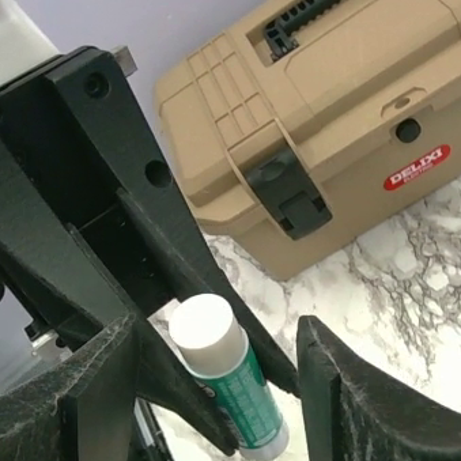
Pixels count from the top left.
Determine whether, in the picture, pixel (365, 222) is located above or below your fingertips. above
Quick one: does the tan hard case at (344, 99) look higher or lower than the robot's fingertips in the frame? higher
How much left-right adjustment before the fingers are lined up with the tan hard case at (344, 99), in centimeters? right by 10.4
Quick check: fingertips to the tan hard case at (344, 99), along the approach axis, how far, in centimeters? 33.7
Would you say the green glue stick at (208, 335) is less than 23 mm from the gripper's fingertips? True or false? true
